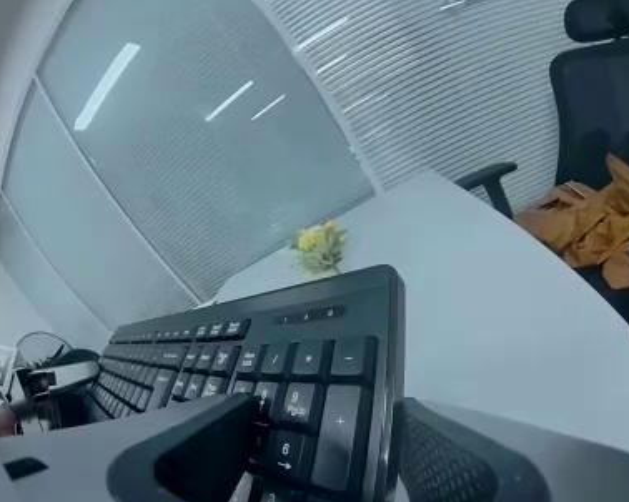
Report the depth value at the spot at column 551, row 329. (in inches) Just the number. 7.4
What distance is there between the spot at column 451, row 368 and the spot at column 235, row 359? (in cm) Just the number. 22.9
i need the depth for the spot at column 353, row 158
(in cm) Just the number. 87.7
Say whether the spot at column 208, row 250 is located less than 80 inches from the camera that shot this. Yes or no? yes
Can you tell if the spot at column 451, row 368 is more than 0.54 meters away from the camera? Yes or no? no
